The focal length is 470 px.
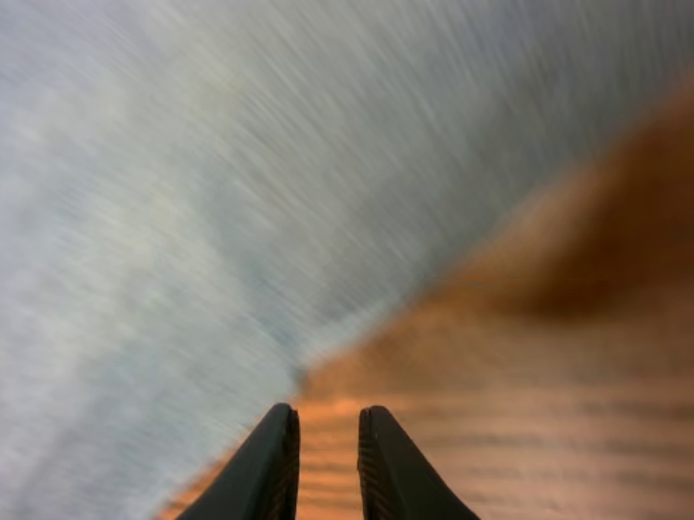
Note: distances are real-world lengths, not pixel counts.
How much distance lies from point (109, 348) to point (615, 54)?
7.13 inches

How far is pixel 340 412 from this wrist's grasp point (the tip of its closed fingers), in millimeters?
45

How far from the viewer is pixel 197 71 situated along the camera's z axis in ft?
0.425

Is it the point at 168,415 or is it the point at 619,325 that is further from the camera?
the point at 168,415

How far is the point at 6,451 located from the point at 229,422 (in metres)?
0.154

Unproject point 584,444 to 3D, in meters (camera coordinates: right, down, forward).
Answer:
(0.056, 0.044, 0.113)

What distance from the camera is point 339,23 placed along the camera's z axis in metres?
0.111

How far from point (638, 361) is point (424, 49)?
8.3 centimetres

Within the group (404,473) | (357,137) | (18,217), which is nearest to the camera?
(404,473)

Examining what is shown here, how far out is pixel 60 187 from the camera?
0.164 m

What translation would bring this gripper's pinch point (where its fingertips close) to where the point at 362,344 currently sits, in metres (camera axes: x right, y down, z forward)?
(0.008, -0.011, 0.035)

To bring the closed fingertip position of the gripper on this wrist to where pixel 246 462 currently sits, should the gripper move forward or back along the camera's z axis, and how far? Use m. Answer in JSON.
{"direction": "back", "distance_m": 0.028}

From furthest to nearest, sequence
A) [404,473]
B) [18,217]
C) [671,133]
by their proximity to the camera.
[18,217] > [671,133] > [404,473]

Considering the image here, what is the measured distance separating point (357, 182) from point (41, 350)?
0.537ft

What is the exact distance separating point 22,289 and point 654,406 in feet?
0.722

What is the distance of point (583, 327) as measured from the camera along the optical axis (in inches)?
4.19

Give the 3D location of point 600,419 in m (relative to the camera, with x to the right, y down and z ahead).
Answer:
(0.058, 0.037, 0.110)

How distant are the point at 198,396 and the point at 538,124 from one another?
13.4cm

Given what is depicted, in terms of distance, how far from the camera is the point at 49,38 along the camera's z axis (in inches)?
5.85

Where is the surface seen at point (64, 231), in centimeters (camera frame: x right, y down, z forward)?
(-10.5, -1.1, 16.9)

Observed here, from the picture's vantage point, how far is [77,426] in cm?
19.7

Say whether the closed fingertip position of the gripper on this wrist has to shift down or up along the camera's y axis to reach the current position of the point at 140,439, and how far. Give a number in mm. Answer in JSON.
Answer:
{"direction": "down", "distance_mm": 37}

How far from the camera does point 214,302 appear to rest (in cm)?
14.8

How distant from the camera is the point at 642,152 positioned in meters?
0.094

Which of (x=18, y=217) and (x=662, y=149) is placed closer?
(x=662, y=149)

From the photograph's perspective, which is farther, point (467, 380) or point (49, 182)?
point (49, 182)

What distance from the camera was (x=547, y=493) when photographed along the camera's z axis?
0.119 meters
